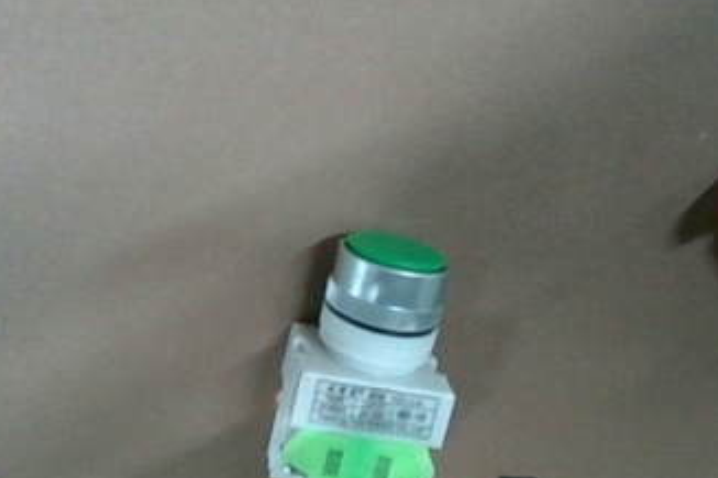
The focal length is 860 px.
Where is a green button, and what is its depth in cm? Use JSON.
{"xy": [390, 250], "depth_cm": 19.7}
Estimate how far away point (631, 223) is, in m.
0.22
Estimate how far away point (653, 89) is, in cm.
21.0
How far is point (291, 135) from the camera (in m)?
0.20
